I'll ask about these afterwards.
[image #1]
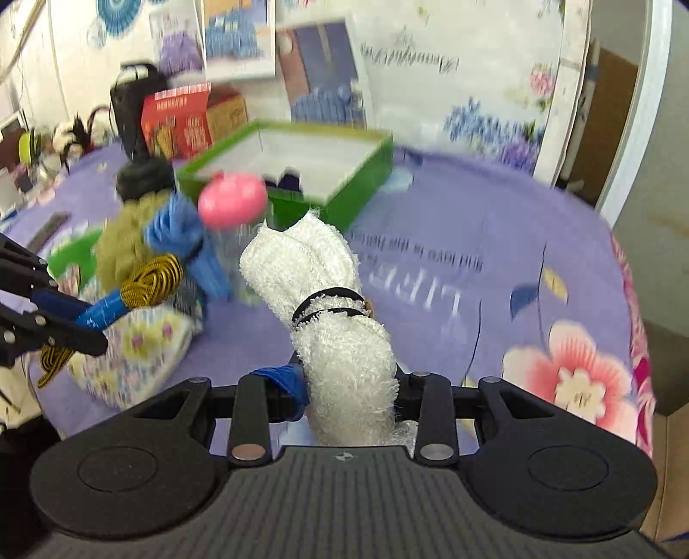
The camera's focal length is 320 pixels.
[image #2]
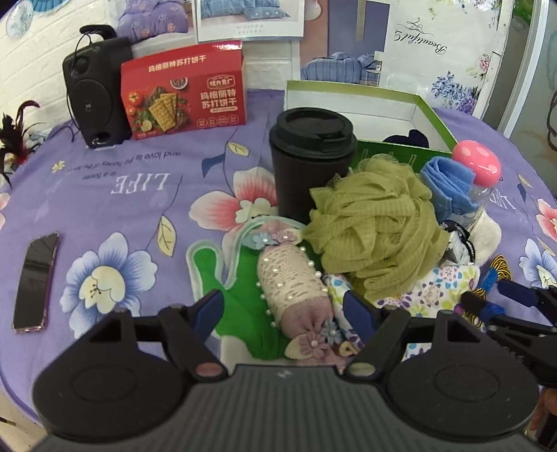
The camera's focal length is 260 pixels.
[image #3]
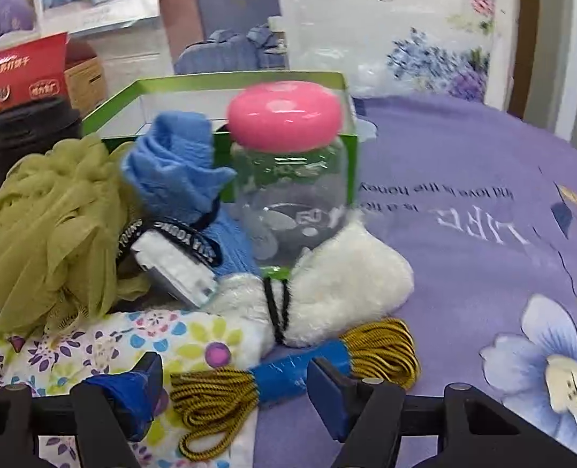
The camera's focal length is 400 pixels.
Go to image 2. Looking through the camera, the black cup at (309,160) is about 21.9 centimetres away.
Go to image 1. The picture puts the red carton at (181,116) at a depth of 53.1 centimetres.
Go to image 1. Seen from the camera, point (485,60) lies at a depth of 36.3 centimetres.
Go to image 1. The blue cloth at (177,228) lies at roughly 26.9 centimetres from the camera.
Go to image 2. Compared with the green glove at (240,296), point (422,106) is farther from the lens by 20.1 centimetres.
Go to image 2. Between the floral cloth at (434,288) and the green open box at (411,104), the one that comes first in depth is the floral cloth.
